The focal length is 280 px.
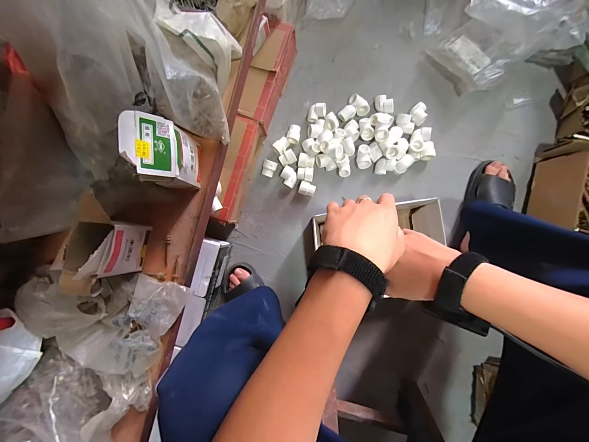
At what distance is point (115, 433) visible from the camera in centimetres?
40.6

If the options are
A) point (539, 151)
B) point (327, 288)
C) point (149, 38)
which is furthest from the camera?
point (539, 151)

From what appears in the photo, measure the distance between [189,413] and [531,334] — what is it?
318 millimetres

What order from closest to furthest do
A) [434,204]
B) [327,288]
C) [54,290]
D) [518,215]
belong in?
[327,288] → [54,290] → [518,215] → [434,204]

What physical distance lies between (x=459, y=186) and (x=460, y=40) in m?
0.349

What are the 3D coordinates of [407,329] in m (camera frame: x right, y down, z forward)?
(0.296, 0.285, 0.722)

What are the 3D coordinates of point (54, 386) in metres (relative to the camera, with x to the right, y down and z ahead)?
(-0.304, 0.209, 0.349)

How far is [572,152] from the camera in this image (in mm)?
624

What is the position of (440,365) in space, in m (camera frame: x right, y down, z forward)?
(0.380, 0.374, 0.716)

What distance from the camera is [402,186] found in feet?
2.364

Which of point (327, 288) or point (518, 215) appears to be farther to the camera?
point (518, 215)

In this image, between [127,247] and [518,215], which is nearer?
[127,247]

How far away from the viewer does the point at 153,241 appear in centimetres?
42.8

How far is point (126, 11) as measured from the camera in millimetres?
240

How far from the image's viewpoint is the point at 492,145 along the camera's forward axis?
0.713 meters

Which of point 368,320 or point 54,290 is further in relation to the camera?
point 368,320

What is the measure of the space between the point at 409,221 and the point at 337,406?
0.456 m

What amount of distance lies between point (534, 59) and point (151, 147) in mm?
891

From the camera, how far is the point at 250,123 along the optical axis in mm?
634

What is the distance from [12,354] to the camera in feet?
1.071

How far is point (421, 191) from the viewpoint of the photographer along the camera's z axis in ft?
2.359

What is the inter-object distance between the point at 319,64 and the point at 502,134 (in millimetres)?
506

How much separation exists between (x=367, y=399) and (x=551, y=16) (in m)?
0.953
